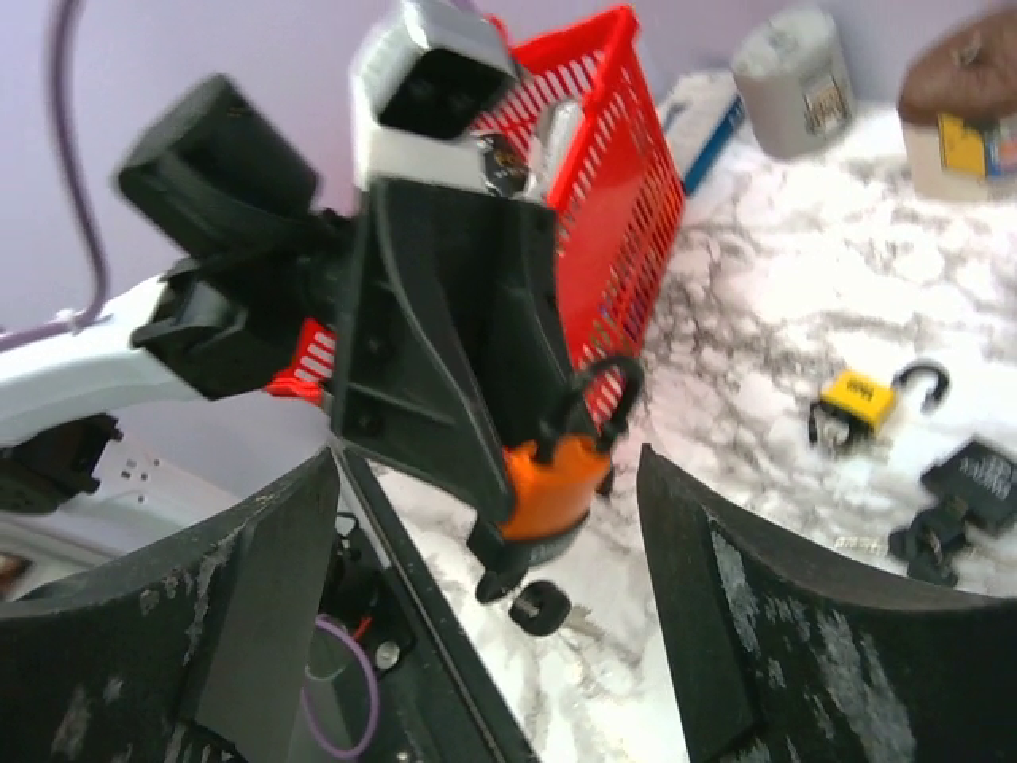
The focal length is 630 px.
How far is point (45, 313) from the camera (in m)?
0.65
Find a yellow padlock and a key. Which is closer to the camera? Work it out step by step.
Yellow padlock: at (858, 393), depth ~ 49.2 cm
Key: at (541, 606), depth ~ 24.0 cm
Comparison: 24.0 < 49.2
Closer: key
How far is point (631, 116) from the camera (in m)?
0.61
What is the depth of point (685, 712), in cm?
10.9
